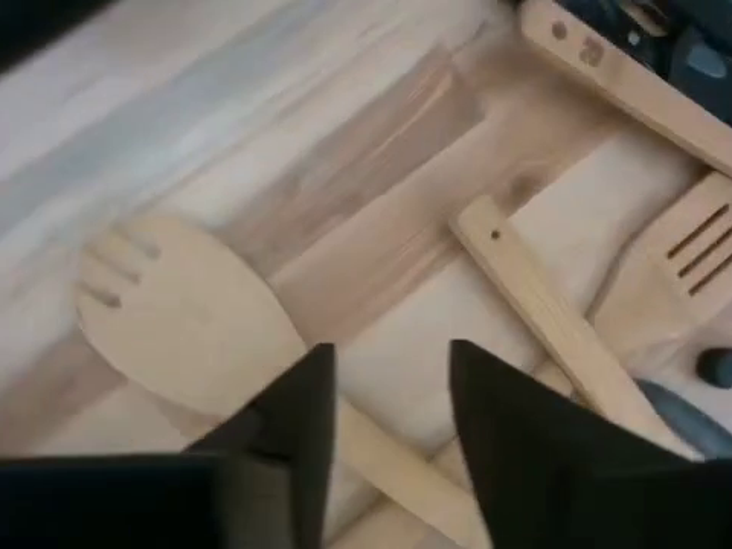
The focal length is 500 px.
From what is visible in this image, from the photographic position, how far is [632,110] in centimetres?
23.0

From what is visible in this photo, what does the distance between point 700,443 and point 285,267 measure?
24.1 cm

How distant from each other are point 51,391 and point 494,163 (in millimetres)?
208

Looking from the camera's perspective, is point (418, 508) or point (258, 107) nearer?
point (258, 107)

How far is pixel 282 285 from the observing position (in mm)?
204

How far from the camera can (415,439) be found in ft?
0.73

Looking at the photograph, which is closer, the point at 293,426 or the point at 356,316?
the point at 293,426

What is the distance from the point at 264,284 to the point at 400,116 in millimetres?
94

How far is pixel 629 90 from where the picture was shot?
22.5cm

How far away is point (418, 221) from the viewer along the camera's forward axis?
221 millimetres

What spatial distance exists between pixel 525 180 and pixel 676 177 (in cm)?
9.3

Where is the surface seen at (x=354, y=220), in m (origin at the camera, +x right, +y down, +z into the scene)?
(-0.005, -0.023, 0.213)

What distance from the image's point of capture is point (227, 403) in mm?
198

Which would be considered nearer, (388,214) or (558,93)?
(388,214)

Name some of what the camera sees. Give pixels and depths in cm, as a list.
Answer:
- slotted turner [694, 261]: 26.4 cm
- pale fork-tipped wooden spatula [176, 311]: 19.1 cm

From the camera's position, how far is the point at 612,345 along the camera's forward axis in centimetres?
25.1

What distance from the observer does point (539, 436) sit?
0.221 feet

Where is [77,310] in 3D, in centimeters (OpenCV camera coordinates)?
(-10.8, 1.3, 18.1)
